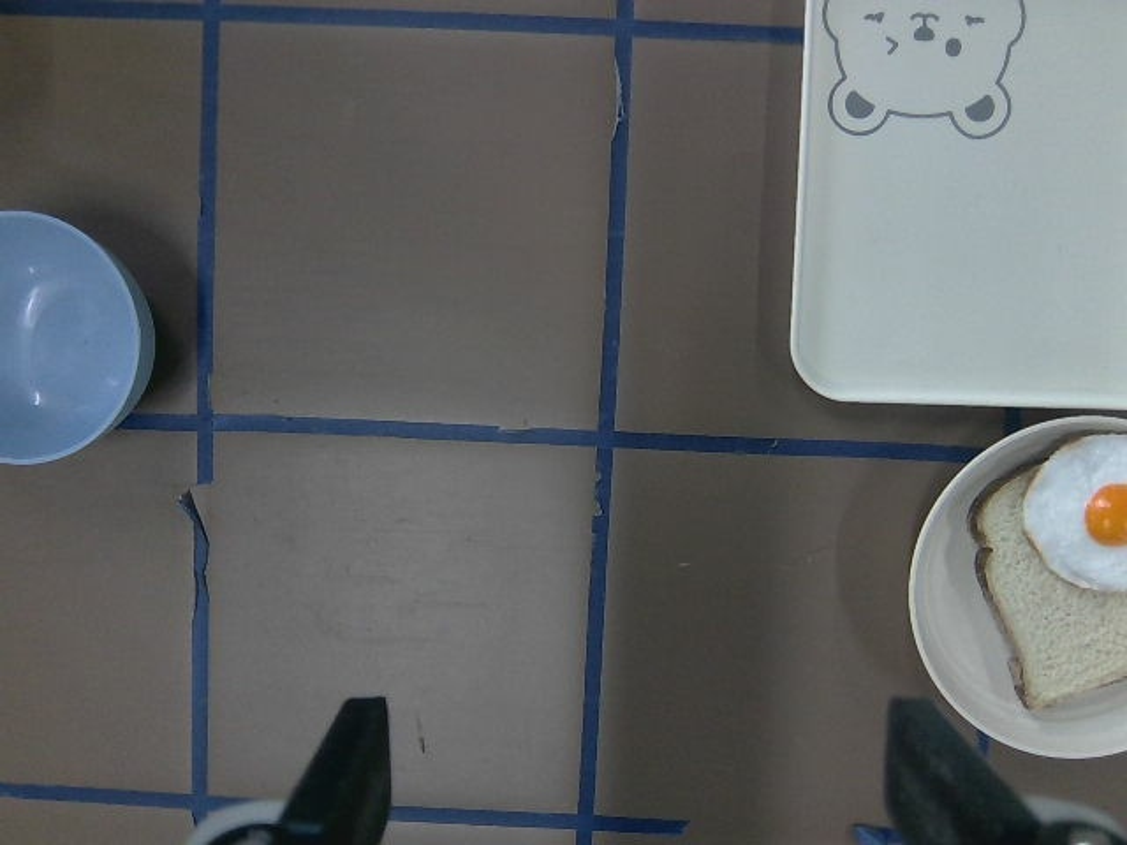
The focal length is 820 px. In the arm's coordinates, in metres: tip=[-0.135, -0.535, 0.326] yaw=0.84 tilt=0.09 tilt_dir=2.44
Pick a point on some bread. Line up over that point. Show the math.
Bread: at (1066, 632)
Spot straight below the gripper: (595, 507)
Offset right in the picture ≈ 0.271 m
Offset up in the picture ≈ -0.076 m
Picture right, in the arm's axes = (cos(yaw), sin(yaw)) = (cos(0.84), sin(0.84)) = (0.667, 0.745)
Picture up, in the arm's axes = (-sin(yaw), cos(yaw)) = (-0.745, 0.667)
Move = offset right × picture right + offset up × picture up = 0.271 × (0.667, 0.745) + (-0.076) × (-0.745, 0.667) = (0.237, 0.151) m
Target = tip + move = (-0.135, -0.535) + (0.237, 0.151) = (0.102, -0.384) m
Length of the move = √(0.237² + 0.151²) = 0.281 m
Lined up already (within 0.02 m)? 0.281 ≥ 0.02, so no
